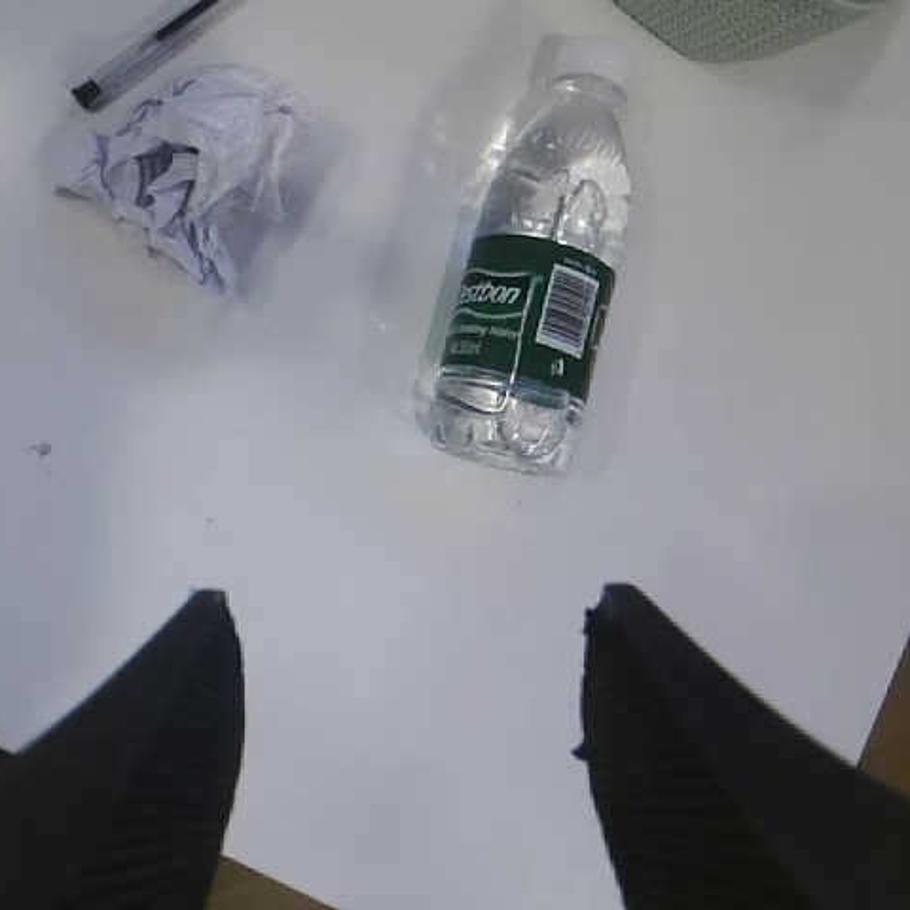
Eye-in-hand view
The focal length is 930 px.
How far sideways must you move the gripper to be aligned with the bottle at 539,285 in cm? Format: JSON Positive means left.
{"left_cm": -5.3}
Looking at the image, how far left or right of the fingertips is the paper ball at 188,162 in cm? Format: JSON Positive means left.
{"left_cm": 7.1}
